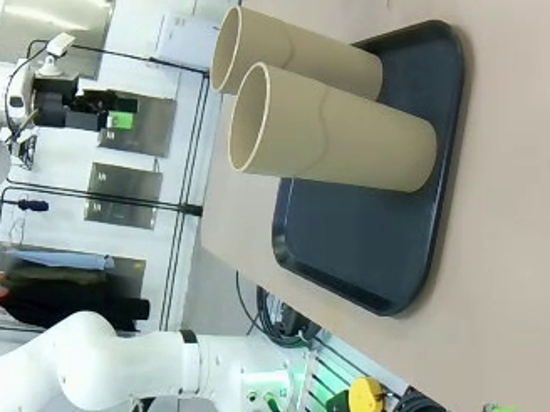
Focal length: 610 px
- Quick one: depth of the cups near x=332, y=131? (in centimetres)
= 45.2
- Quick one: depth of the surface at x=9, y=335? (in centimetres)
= 404.5
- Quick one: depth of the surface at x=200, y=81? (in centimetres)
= 441.1
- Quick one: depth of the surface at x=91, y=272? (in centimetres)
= 414.4
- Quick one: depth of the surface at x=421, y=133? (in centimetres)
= 49.3
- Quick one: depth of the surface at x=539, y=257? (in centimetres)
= 37.2
